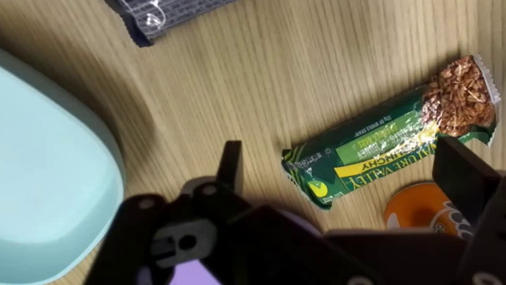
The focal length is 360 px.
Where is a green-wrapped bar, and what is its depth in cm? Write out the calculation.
Position in the image: (388, 138)
Edges: (302, 191), (497, 90)
Size in the image = √((497 - 302)² + (191 - 90)²) = 220 px
Real size ≈ 13.1 cm
Depth = focal length · real size / size in the image = 360 · 13.1 / 220 = 21.4 cm
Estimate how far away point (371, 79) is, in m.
0.221
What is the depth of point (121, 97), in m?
0.227
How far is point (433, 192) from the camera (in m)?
0.247
